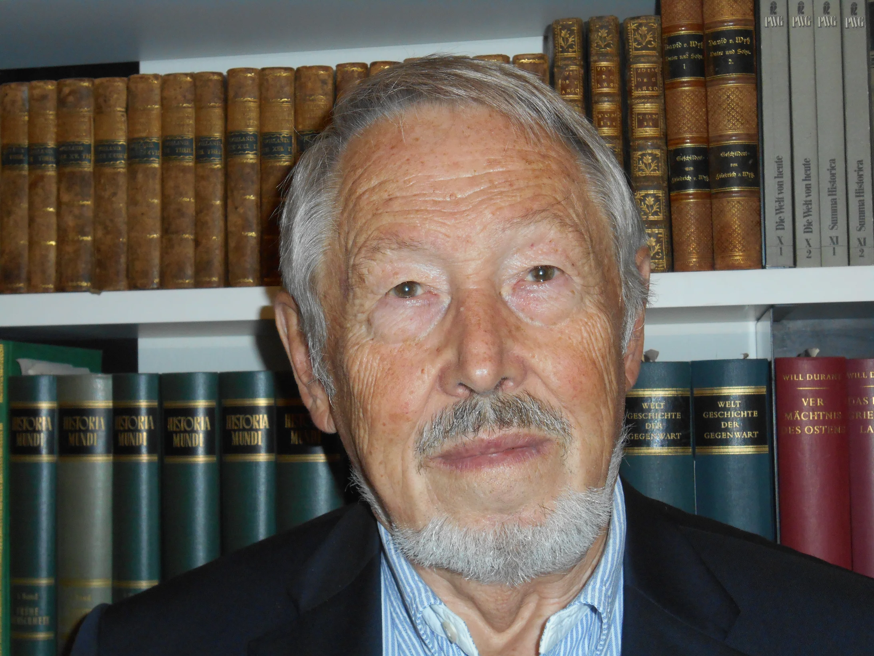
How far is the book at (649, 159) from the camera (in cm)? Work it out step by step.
Edges: (641, 16), (654, 271)
Actual size ~ 18.6 cm
Size in the image = sqrt((654 - 641)**2 + (271 - 16)**2) = 255 px
Focal length ~ 1410 px
Distance = focal length * actual size / size in the image = 1410 * 18.6 / 255 = 102.8 cm
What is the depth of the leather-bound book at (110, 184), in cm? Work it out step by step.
Edges: (110, 78), (110, 289)
Actual size ~ 16.2 cm
Size in the image = 289 - 78 = 211 px
Distance = focal length * actual size / size in the image = 1410 * 16.2 / 211 = 108.3 cm
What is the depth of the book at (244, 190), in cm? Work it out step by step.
Edges: (243, 68), (243, 286)
Actual size ~ 16.4 cm
Size in the image = 286 - 68 = 218 px
Distance = focal length * actual size / size in the image = 1410 * 16.4 / 218 = 106.1 cm
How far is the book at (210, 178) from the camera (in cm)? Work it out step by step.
Edges: (209, 71), (209, 287)
Actual size ~ 16.3 cm
Size in the image = 287 - 71 = 216 px
Distance = focal length * actual size / size in the image = 1410 * 16.3 / 216 = 106.4 cm
